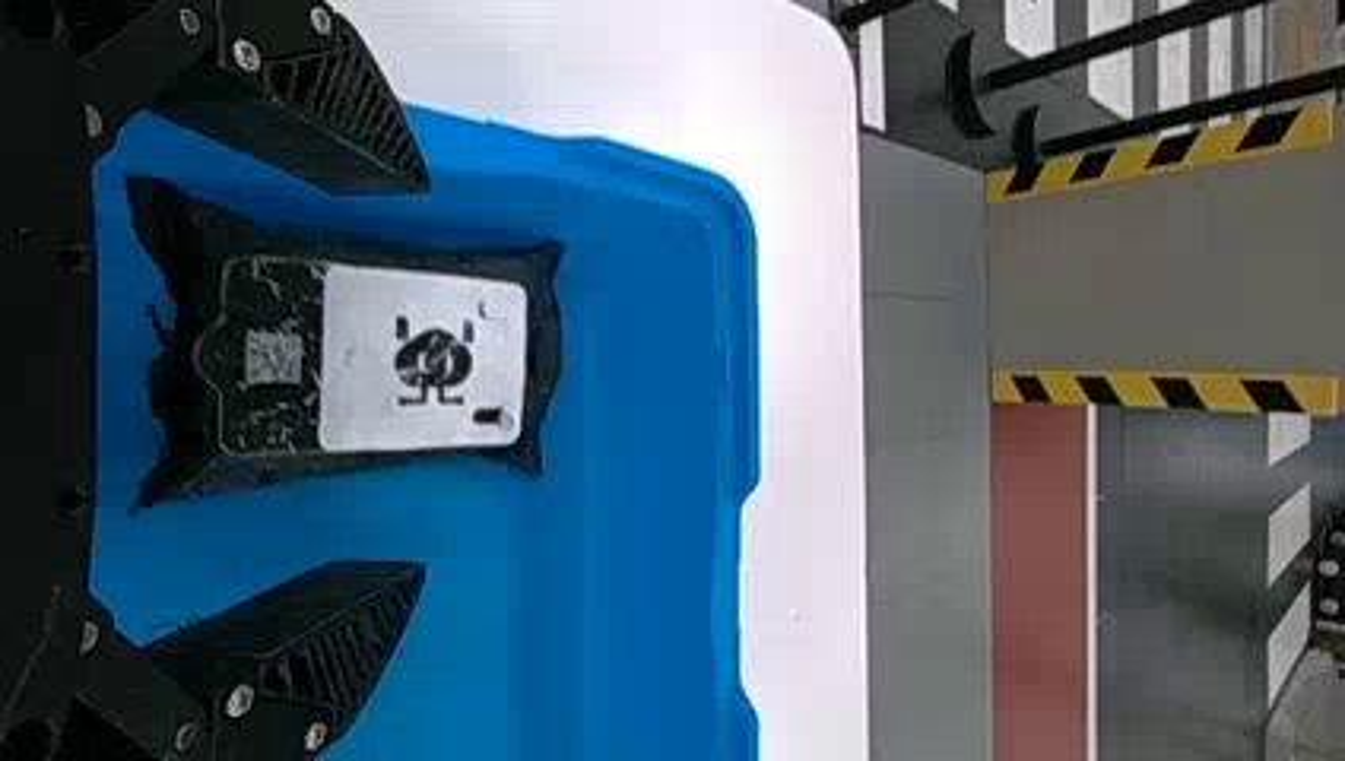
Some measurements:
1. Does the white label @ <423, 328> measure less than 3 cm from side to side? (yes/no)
no
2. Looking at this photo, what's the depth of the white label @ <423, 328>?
roughly 0.215 m
